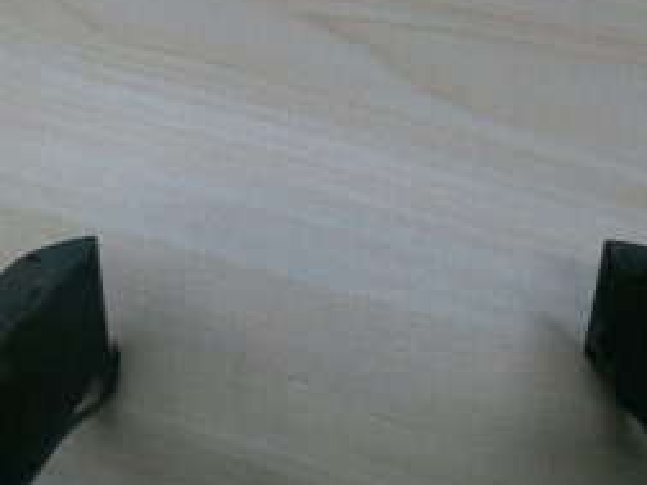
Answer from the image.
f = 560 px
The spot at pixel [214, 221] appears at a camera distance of 11 cm.
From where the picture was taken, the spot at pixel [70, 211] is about 11 cm away.
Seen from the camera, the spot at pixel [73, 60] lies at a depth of 13 cm.
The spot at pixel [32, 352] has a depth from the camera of 6 cm.
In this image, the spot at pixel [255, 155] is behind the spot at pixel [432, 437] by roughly 2 cm.
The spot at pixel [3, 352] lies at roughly 6 cm from the camera.
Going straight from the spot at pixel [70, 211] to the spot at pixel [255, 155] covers 4 cm.
